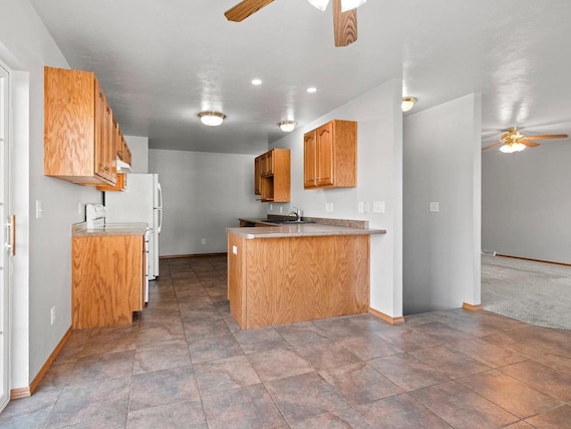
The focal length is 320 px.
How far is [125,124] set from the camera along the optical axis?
15.5ft

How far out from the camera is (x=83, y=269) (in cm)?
283

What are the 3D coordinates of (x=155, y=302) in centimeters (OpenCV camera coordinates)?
(-155, 104, 367)

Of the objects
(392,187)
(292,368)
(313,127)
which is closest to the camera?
(292,368)

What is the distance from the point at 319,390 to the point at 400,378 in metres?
0.58

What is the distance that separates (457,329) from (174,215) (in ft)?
18.9

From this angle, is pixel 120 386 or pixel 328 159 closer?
pixel 120 386

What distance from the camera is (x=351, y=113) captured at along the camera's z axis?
3832 mm

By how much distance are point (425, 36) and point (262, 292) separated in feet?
8.19

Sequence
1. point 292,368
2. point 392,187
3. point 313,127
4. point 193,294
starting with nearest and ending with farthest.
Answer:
point 292,368, point 392,187, point 193,294, point 313,127

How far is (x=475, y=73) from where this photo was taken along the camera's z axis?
3068 mm

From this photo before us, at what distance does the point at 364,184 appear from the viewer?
11.9 ft

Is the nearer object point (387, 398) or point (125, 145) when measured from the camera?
point (387, 398)

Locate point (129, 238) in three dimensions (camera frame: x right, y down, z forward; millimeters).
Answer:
(-1502, 231, 2979)

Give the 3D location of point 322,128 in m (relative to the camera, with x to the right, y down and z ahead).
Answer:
(0.44, -1.04, 3.85)

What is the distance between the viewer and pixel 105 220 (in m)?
4.34

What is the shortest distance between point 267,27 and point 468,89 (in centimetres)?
243

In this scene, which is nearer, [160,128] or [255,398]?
[255,398]

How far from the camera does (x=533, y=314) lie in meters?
3.53

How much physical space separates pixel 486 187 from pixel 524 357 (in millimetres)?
6397

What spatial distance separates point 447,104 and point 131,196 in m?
4.38

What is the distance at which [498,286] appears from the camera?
4.74 metres

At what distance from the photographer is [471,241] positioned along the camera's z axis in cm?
365
